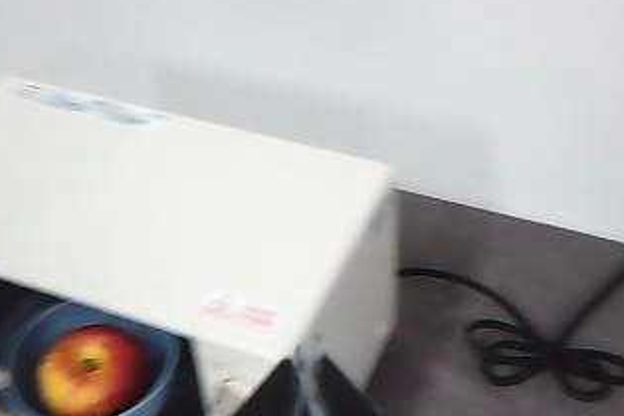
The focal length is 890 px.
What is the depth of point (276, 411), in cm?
10.8
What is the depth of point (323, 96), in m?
0.91
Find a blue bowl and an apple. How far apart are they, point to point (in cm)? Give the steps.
Blue bowl: at (58, 319), depth: about 64.4 cm
Apple: at (92, 373), depth: about 61.3 cm
Offset across the image: about 4.6 cm
Depth offset = 64.4 - 61.3 = 3.1 cm
Straight-line distance = sqrt(offset across the image^2 + depth offset^2) = sqrt(4.6^2 + 3.1^2) = 5.5 cm
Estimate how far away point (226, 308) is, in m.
0.56
